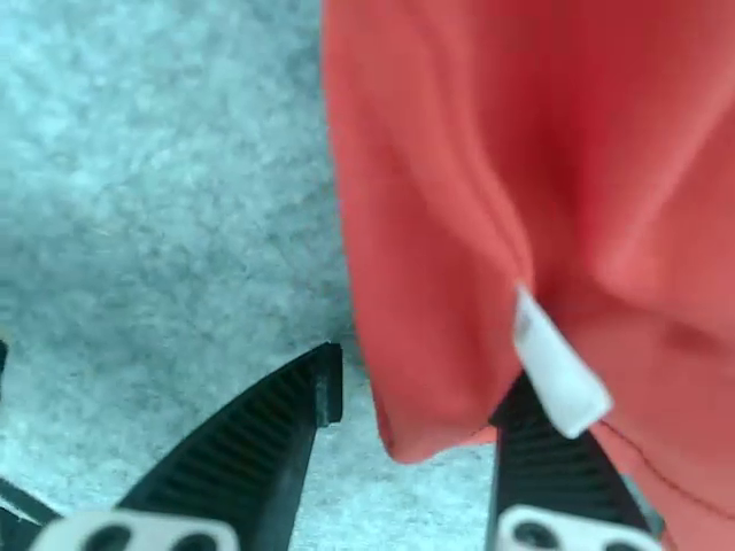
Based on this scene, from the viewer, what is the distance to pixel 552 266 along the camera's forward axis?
103 millimetres

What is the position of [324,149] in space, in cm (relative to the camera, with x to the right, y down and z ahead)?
(-0.9, -2.2, 8.9)

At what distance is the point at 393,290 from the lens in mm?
105

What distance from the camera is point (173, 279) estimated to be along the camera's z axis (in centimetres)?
11.1

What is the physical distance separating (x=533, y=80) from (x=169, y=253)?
7.6 cm

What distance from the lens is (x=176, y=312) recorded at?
11.7 centimetres

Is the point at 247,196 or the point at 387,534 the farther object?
the point at 387,534

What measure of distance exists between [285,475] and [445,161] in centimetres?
6.3

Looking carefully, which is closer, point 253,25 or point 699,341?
point 253,25

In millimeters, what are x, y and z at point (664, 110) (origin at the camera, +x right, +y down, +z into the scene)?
(47, -27, 86)

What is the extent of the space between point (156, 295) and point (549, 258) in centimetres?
8.4

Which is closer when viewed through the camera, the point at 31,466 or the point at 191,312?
the point at 191,312

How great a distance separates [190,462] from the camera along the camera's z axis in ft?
0.290

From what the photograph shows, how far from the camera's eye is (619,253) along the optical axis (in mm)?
98

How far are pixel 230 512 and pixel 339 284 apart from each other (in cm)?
4.6

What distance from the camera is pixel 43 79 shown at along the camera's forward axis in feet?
0.278

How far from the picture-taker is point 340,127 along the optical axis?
8.7cm
